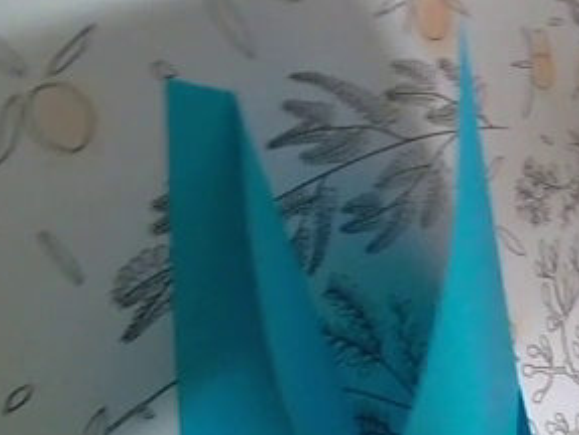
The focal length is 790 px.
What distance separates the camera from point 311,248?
142 mm

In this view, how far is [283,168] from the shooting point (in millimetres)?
139

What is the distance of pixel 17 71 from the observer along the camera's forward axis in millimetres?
109

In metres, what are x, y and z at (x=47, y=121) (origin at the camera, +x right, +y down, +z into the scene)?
(-0.031, -0.012, 0.111)

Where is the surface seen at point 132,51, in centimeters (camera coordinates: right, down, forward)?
(-2.2, -2.3, 12.1)

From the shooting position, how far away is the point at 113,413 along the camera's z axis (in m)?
0.11

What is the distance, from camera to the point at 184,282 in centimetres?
12.3

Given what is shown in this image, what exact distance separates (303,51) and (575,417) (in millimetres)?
132

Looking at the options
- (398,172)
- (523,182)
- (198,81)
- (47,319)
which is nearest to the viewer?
(47,319)

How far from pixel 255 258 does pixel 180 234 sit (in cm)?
1.4

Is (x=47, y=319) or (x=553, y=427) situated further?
(x=553, y=427)

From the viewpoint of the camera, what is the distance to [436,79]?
171 millimetres

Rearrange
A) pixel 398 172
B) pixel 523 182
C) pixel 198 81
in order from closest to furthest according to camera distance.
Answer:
pixel 198 81
pixel 398 172
pixel 523 182

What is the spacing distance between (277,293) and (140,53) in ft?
0.14

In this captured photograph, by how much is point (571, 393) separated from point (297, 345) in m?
0.11

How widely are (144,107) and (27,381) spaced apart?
42mm

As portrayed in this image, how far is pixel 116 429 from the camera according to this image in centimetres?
11.4

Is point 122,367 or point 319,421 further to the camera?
point 319,421

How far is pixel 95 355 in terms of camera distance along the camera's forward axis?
112 mm

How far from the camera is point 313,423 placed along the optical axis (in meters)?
0.13

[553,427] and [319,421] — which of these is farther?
[553,427]

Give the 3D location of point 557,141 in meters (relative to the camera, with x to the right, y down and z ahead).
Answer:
(0.072, -0.021, 0.208)

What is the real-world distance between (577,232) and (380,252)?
0.09 metres
